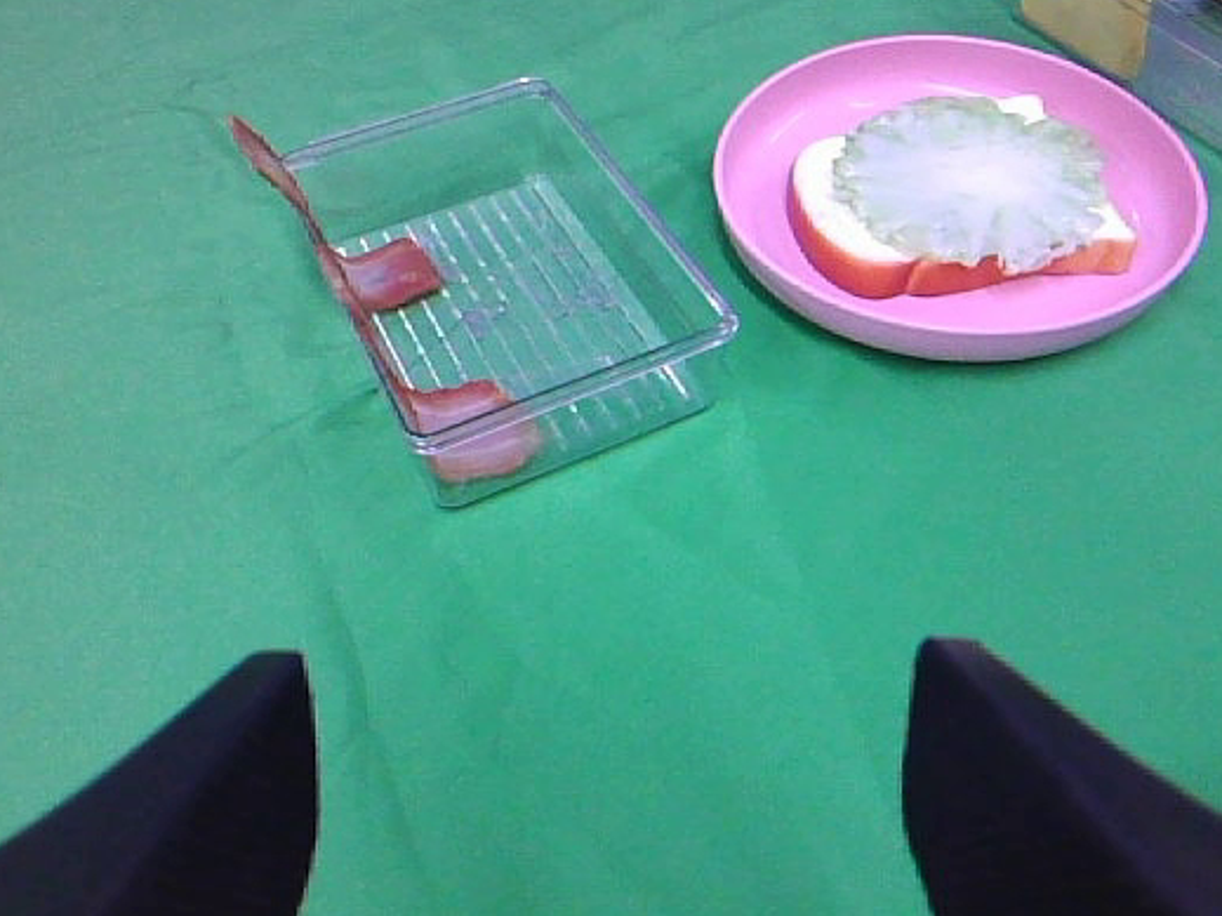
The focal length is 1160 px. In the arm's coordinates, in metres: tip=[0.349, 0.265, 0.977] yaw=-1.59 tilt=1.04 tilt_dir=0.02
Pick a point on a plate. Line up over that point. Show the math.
Plate: pixel (1025, 319)
Spot straight below the gripper: below the picture
Offset right in the picture ≈ 0.168 m
Offset up in the picture ≈ 0.291 m
Picture right, in the arm's axes = (cos(yaw), sin(yaw)) = (cos(-1.59), sin(-1.59)) = (-0.019, -1.000)
Picture up, in the arm's axes = (-sin(yaw), cos(yaw)) = (1.000, -0.019)
Move = offset right × picture right + offset up × picture up = 0.168 × (-0.019, -1.000) + 0.291 × (1.000, -0.019) = (0.288, -0.174) m
Target = tip + move = (0.349, 0.265) + (0.288, -0.174) = (0.637, 0.091) m
Length of the move = √(0.288² + (-0.174)²) = 0.336 m
Lined up before the move (within 0.02 m)? 0.336 ≥ 0.02, so no
